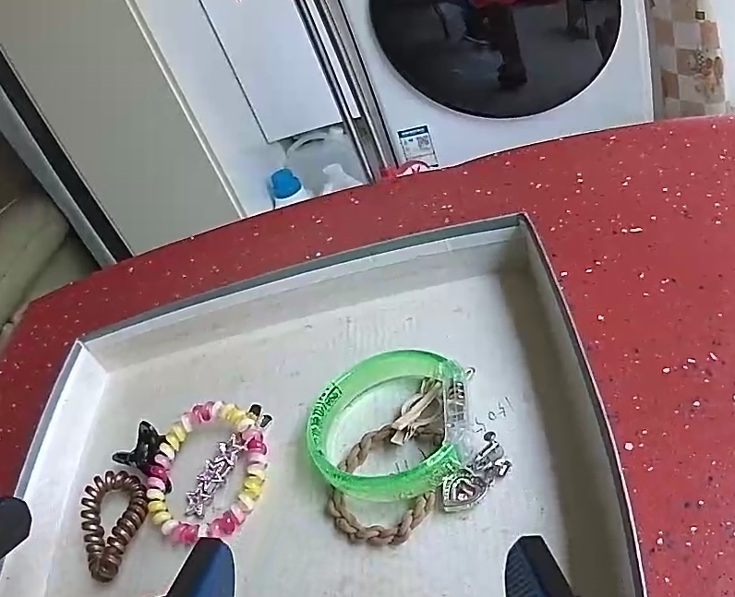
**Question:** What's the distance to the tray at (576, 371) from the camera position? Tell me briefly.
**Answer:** The tray at (576, 371) appears at a camera distance of 215 millimeters.

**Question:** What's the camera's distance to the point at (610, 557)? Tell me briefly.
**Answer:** The point at (610, 557) appears at a camera distance of 168 millimeters.

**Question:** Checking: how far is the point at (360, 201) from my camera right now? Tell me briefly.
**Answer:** Seen from the camera, the point at (360, 201) lies at a depth of 421 millimeters.

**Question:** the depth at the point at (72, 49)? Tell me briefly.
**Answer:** Along the camera's viewing axis, the point at (72, 49) is 793 millimeters out.

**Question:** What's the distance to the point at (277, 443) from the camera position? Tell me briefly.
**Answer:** The point at (277, 443) is at a depth of 267 millimeters.

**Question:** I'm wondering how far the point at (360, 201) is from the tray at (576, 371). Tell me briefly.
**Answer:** The distance from the tray at (576, 371) to the point at (360, 201) is 245 millimeters.

